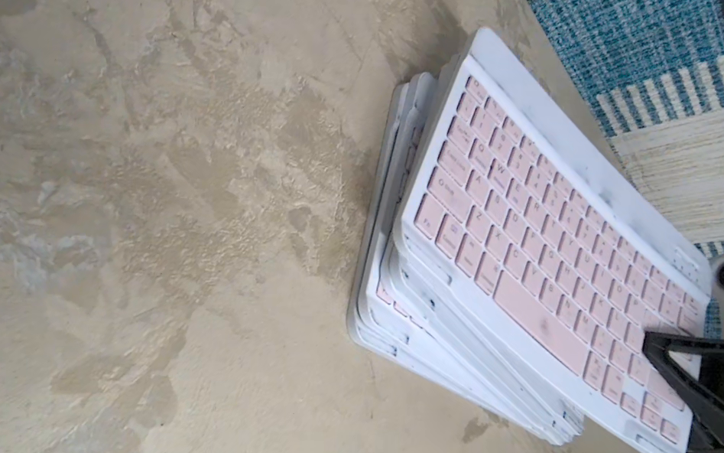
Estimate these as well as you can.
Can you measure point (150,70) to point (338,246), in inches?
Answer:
4.6 inches
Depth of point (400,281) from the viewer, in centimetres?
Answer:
26.8 centimetres
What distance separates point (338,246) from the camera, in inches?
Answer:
10.3 inches
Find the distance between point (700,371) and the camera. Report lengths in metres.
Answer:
0.376 metres
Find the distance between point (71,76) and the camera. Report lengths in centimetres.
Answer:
16.8 centimetres
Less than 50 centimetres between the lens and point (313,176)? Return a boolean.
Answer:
true
